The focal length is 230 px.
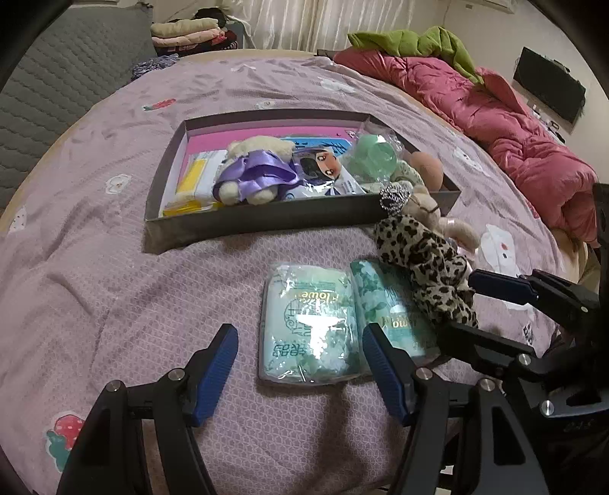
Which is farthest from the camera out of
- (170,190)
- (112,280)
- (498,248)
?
(498,248)

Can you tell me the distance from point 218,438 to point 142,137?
1.295 feet

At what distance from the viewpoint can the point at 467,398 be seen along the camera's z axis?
0.060 metres

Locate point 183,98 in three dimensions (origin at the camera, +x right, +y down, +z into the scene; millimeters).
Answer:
(-253, -358, 356)

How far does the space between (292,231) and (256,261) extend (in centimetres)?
3.8

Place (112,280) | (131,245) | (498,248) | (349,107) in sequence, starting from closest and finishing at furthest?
(112,280)
(131,245)
(498,248)
(349,107)

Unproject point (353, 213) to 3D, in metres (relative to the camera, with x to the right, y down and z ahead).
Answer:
(0.042, -0.043, 0.185)

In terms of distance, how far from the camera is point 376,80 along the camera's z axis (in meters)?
0.723

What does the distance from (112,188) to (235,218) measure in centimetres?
18.1

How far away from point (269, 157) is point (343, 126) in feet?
0.847

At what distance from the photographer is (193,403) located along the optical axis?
2.50 inches

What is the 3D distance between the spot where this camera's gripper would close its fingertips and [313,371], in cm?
2.7

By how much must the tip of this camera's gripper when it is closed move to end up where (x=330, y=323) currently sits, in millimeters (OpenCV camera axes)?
(17, -2, 2)

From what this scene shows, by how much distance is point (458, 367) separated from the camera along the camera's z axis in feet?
0.447

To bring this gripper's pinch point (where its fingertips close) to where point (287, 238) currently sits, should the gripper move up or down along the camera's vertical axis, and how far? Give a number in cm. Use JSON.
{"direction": "up", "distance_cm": 5.5}

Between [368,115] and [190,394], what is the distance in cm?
43.0

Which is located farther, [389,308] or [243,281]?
[243,281]

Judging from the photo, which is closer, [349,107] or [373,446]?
[373,446]

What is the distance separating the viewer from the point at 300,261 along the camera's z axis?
17.3cm

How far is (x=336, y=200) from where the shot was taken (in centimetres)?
17.0

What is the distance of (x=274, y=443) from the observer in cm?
10.5

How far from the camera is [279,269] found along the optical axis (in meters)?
0.152

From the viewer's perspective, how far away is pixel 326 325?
0.429ft

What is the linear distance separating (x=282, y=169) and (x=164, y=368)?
0.150 metres

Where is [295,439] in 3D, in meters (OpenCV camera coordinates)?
(-0.004, 0.100, 0.108)

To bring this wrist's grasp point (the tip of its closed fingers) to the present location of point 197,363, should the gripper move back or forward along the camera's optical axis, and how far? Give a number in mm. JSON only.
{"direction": "back", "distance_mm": 49}

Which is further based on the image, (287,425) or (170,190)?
(170,190)
